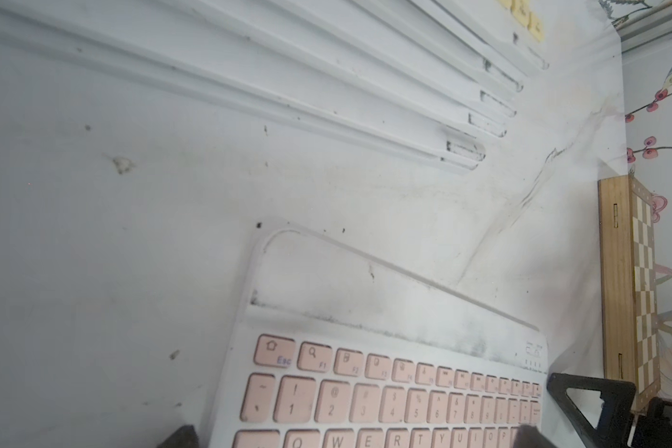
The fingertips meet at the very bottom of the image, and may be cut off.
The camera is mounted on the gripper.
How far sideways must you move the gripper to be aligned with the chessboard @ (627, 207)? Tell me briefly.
11.7 in to the right, approximately.
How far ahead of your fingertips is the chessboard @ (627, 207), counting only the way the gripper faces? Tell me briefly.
Something like 11.0 in.
